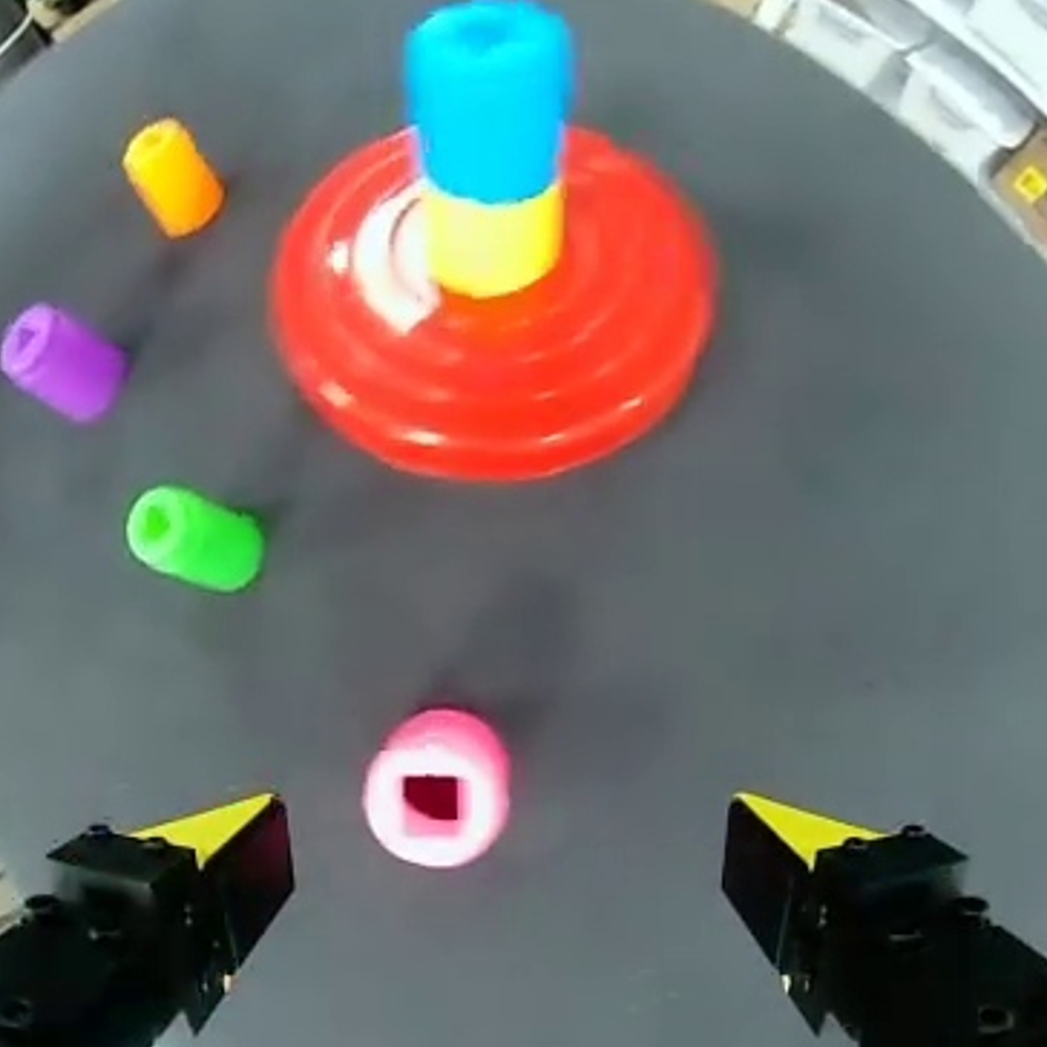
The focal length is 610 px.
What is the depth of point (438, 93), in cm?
10.9
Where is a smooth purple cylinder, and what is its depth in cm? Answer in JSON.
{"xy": [56, 355], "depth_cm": 16.5}
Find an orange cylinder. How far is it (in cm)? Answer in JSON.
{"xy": [176, 182], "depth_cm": 18.6}
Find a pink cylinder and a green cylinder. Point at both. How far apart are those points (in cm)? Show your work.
Pink cylinder: pixel (438, 769), depth ≈ 14.3 cm
Green cylinder: pixel (191, 539), depth ≈ 15.7 cm
Difference in the image plane ≈ 9.6 cm
Depth difference = 15.7 - 14.3 = 1.4 cm
Total distance = √(difference in the image plane² + depth difference²) = √(9.6² + 1.4²) = 9.7 cm
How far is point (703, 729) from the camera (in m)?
0.20
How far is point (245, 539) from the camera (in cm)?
18.9
